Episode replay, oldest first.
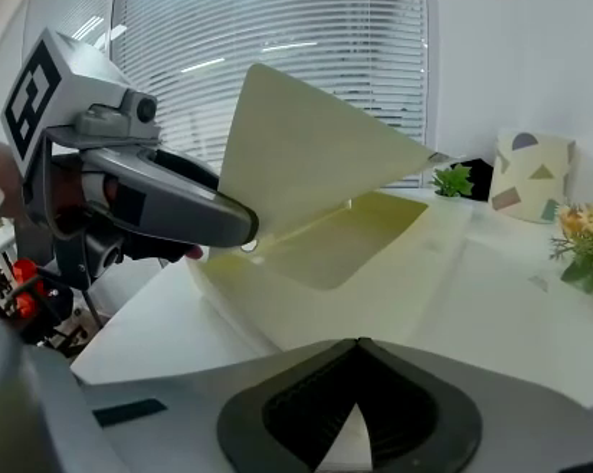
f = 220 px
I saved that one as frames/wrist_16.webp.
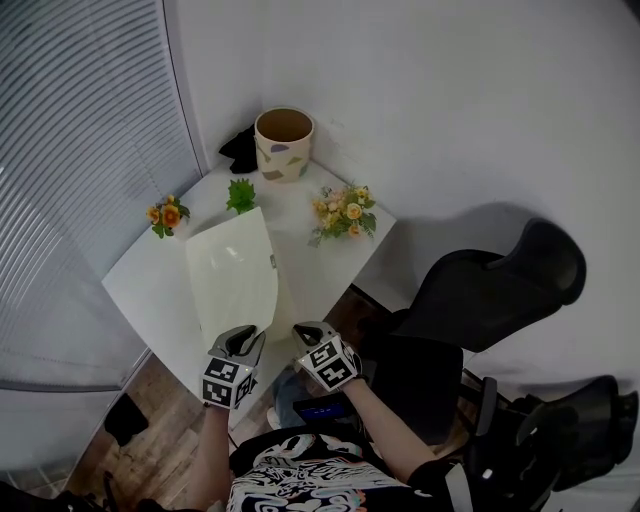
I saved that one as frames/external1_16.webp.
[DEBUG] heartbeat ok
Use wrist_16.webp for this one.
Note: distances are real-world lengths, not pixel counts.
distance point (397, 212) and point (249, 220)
278 mm.
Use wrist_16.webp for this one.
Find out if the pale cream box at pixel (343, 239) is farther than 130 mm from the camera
Yes.
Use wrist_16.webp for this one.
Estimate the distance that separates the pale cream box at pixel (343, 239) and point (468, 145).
484 mm.
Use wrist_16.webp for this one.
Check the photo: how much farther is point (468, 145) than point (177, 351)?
247 mm.
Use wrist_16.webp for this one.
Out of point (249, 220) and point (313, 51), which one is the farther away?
Point (313, 51).
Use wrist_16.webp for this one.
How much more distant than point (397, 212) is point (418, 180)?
222 mm.
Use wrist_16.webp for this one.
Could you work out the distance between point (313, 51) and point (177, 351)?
691 mm.
